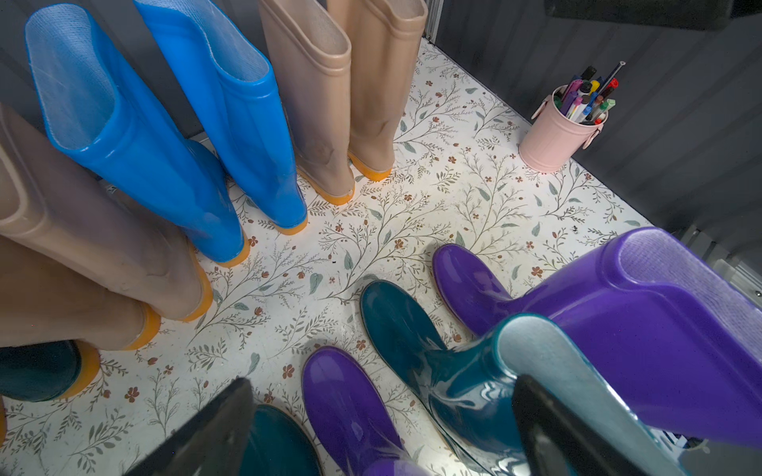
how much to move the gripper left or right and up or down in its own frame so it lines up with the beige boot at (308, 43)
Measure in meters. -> left by 0.064 m, then up by 0.124 m
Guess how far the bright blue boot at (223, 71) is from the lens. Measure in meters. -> about 0.207 m
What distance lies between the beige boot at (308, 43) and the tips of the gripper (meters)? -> about 0.261 m
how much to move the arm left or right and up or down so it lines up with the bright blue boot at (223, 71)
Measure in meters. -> left by 0.122 m, then up by 0.102 m
